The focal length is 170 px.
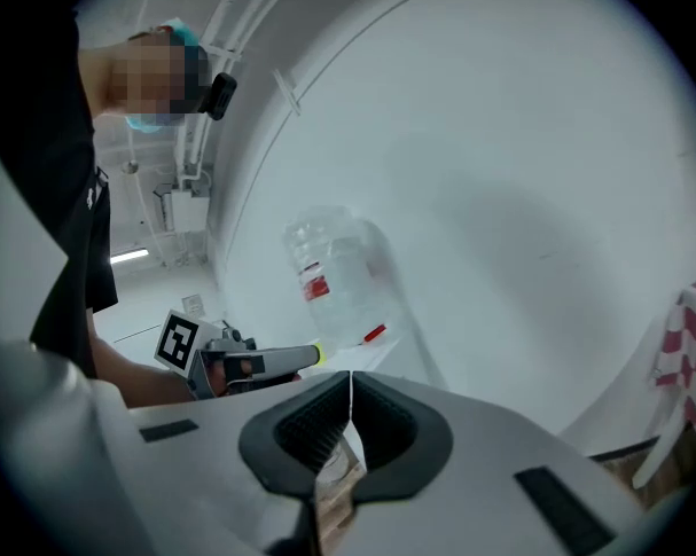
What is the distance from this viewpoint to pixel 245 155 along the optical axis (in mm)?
1252

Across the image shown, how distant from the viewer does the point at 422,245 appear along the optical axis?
0.513 metres

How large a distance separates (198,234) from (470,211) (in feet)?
13.028

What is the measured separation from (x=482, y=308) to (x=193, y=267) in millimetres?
4869

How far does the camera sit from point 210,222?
7.920 ft

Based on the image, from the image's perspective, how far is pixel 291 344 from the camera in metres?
1.350

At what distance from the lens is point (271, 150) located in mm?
982

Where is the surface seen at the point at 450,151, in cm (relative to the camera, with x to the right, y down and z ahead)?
(28.5, -36.3, 39.1)

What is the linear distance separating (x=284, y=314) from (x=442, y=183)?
1271 millimetres

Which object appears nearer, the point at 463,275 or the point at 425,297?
the point at 463,275

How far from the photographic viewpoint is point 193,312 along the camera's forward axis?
10.157 ft

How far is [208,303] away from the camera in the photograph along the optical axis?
3.372 m

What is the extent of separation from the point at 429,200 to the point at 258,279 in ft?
4.924

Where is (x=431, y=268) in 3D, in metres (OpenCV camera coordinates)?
(0.260, -0.030, 0.507)

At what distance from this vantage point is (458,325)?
0.477 metres

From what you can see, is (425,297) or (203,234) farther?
(203,234)

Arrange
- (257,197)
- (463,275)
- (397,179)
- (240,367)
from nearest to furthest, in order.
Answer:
(240,367), (463,275), (397,179), (257,197)

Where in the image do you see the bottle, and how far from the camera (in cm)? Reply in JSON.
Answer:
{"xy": [330, 271], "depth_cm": 50.5}
